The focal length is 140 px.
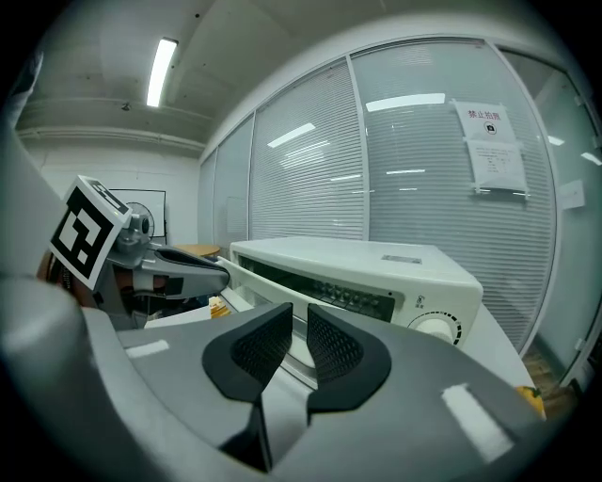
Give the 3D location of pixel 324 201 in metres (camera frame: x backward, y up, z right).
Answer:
(-0.834, 0.205, 0.141)

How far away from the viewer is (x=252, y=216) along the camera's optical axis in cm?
130.9

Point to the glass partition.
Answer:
(310, 170)

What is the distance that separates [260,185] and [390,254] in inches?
48.98

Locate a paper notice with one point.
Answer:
(494, 146)

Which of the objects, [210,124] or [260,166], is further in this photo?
[210,124]

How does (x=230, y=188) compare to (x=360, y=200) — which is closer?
(x=360, y=200)

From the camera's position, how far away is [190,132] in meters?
2.318

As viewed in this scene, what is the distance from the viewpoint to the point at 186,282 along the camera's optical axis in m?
0.115

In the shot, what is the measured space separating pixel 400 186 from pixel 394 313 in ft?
2.214

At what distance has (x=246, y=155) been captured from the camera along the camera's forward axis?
135.3 centimetres

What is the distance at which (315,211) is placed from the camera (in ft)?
2.883

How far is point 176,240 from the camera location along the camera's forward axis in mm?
2345

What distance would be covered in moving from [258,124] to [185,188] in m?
2.393

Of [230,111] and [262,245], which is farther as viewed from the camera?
[230,111]

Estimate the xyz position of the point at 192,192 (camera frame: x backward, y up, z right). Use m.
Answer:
(-2.576, 0.948, -2.385)

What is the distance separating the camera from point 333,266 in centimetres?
15.4

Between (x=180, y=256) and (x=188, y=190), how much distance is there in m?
3.455

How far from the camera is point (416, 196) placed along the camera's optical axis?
0.535m
